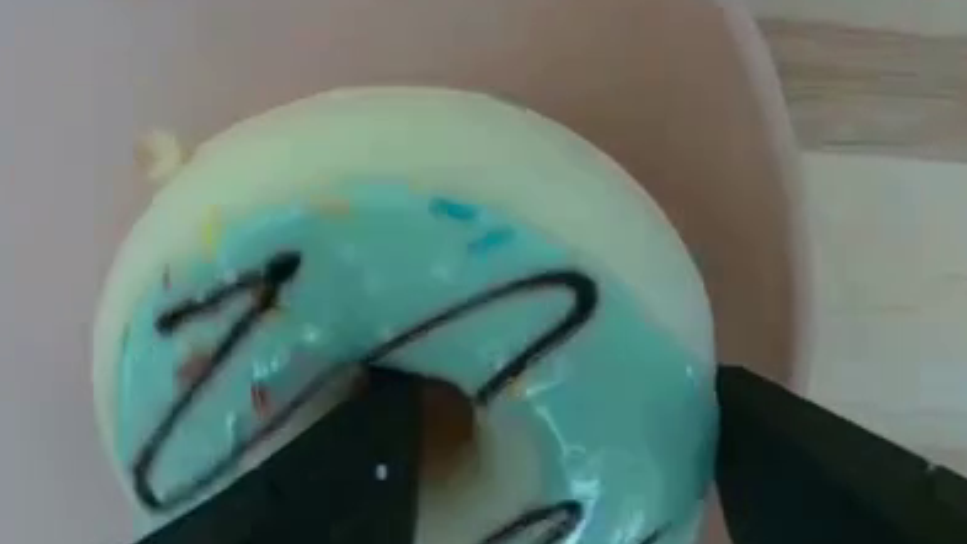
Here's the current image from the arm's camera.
Q1. For the next grasp on the light blue donut, shift left or shift right?
A1. Left

Q2. In the image, to point at the light blue donut, up or down for the end effector?
A2. Up

Q3. Find the depth of the light blue donut. Give it in millimetres.
A3. 86 millimeters

